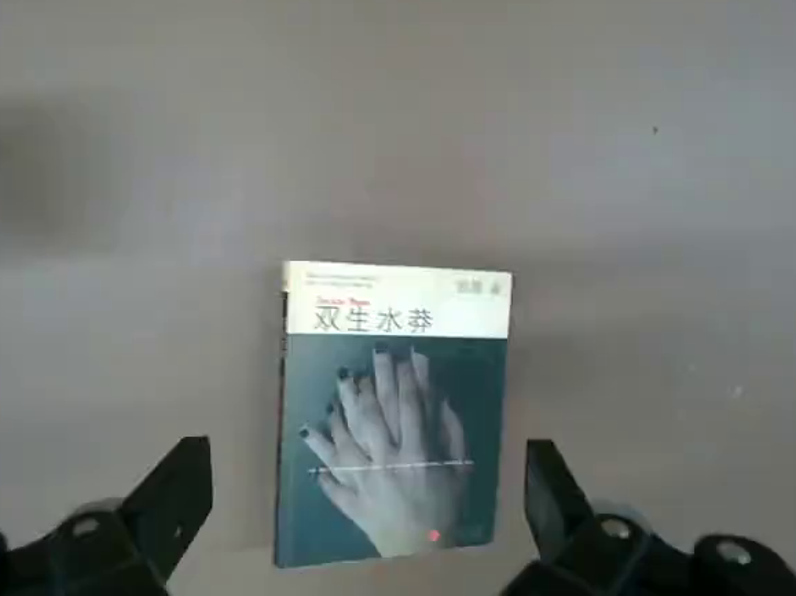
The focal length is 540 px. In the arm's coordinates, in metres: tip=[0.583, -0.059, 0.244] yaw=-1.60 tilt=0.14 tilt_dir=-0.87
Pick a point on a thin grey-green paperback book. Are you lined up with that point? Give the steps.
Thin grey-green paperback book: pixel (393, 415)
Spot straight below the gripper: (360, 335)
Error right in the picture: about 0.023 m
Error up in the picture: about -0.058 m
Picture right, in the arm's axes = (cos(yaw), sin(yaw)) = (cos(-1.60), sin(-1.60)) = (-0.029, -1.000)
Picture up, in the arm's axes = (-sin(yaw), cos(yaw)) = (1.000, -0.029)
Move = error right * picture right + error up * picture up = 0.023 * (-0.029, -1.000) + (-0.058) * (1.000, -0.029) = (-0.059, -0.021) m
Goal = tip + move = (0.583, -0.059) + (-0.059, -0.021) = (0.524, -0.080) m
Distance to move = sqrt((-0.059)^2 + (-0.021)^2) = 0.063 m
Lined up (within 0.02 m)? 0.063 >= 0.02, so no
